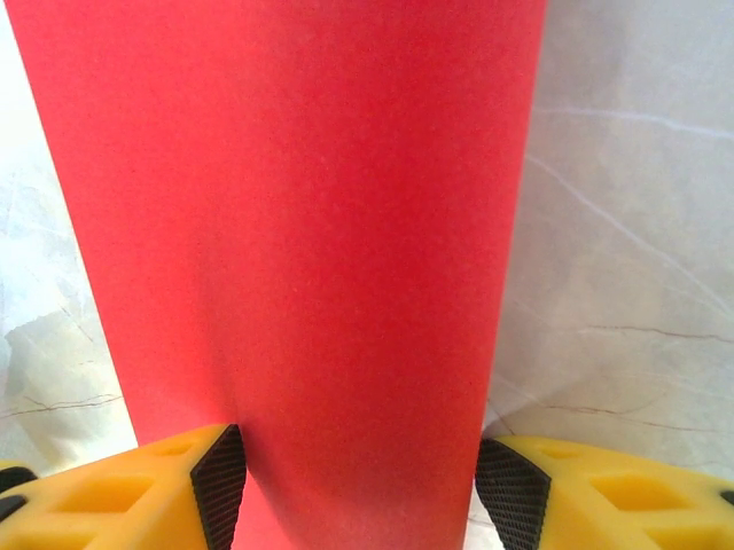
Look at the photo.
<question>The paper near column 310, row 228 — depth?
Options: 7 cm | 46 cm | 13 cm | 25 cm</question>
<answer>7 cm</answer>
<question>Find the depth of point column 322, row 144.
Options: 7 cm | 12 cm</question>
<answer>7 cm</answer>
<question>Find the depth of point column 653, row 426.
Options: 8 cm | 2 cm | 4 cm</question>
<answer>8 cm</answer>
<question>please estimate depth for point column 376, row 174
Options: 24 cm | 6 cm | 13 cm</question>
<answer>6 cm</answer>
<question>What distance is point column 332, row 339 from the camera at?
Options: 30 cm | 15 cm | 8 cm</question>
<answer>8 cm</answer>
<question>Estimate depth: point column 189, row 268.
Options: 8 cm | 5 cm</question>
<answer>8 cm</answer>
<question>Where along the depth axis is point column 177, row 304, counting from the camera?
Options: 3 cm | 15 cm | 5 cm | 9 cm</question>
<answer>9 cm</answer>
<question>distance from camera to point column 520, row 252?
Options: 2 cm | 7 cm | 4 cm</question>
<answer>7 cm</answer>
